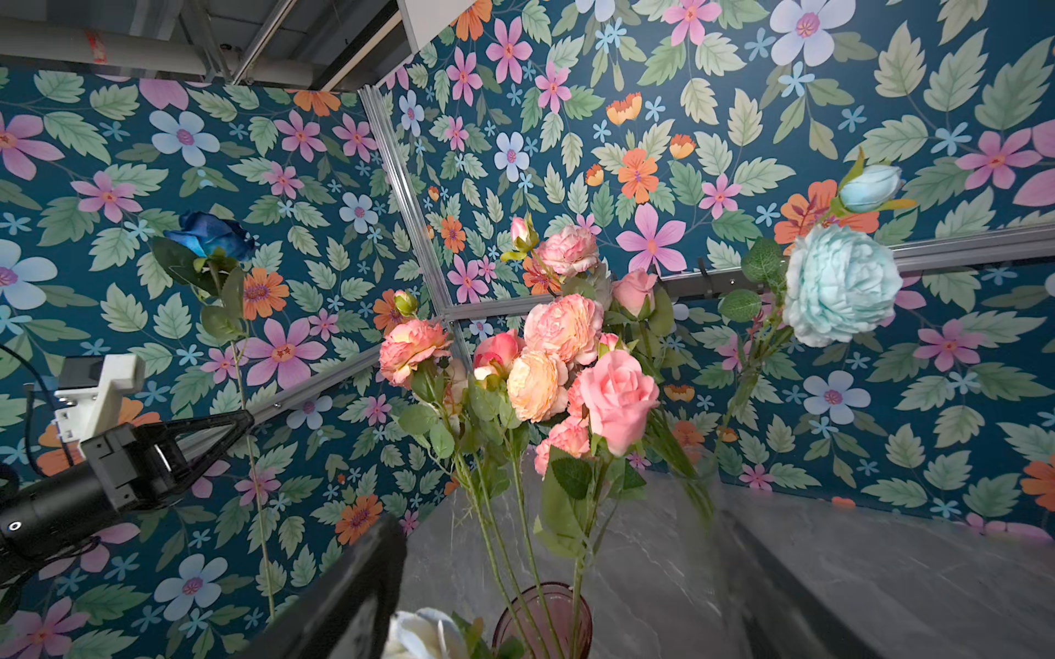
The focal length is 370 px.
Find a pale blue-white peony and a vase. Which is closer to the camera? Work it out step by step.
Pale blue-white peony: at (844, 280), depth ≈ 23.6 cm
Vase: at (554, 591), depth ≈ 39.0 cm
Comparison: 23.6 < 39.0
Closer: pale blue-white peony
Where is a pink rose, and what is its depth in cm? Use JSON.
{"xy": [621, 392], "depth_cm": 23.7}
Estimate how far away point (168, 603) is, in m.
0.597
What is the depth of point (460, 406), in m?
0.430
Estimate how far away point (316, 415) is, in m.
0.782
